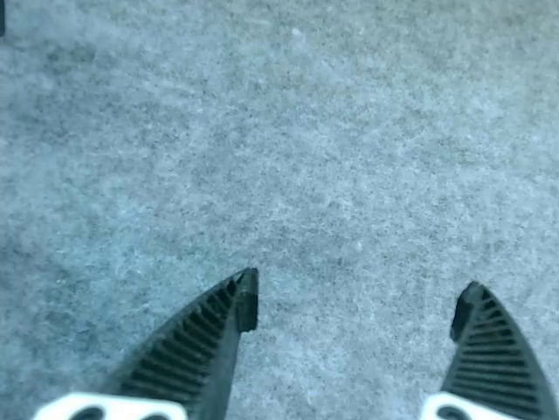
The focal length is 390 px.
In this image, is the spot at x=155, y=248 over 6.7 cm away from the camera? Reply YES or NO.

YES.

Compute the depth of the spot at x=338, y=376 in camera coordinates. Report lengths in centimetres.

14.8 cm.

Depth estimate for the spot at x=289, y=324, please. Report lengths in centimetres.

15.2 cm.

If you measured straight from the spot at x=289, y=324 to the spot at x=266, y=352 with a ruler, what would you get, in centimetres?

1.3 cm.

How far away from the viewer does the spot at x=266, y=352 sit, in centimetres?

14.7 cm.

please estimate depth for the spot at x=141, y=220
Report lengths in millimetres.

157 mm.

